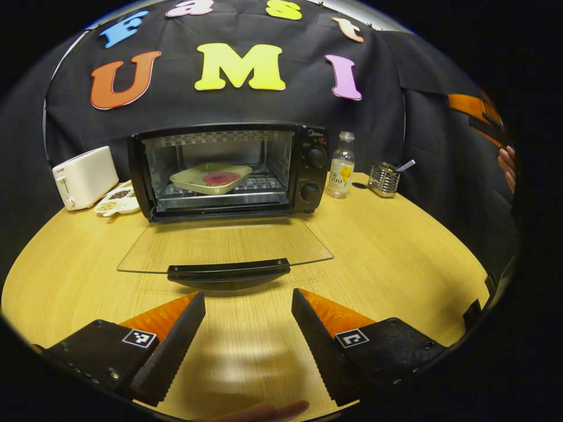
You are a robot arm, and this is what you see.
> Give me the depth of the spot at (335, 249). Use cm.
~29.3 cm
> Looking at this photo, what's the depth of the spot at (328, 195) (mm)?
~478 mm
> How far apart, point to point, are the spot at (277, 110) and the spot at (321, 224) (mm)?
~536 mm
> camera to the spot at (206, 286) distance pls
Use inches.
~7.0 in
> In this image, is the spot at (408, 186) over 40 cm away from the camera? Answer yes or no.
yes
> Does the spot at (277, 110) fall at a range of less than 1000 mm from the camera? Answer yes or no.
yes
